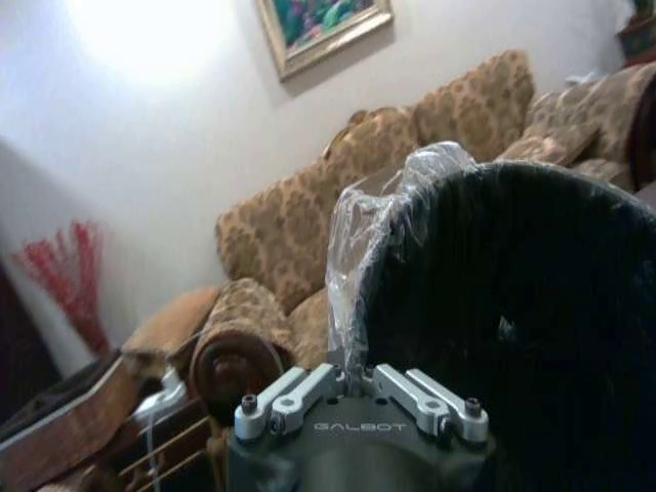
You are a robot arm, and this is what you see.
Prompt: From this vantage point, how far off is the spot at pixel [603, 244], in m?
Response: It's 0.22 m away.

Prompt: Please tell me the depth of the spot at pixel [392, 147] as seen from the camera. I need it in m.
Response: 1.95 m or so.

Prompt: Which lies at the greater depth: the spot at pixel [601, 44] or the spot at pixel [501, 224]?
Response: My answer is the spot at pixel [601, 44].

Prompt: How far away from the viewer does the spot at pixel [141, 87] sit, in m?
Response: Around 1.95 m.

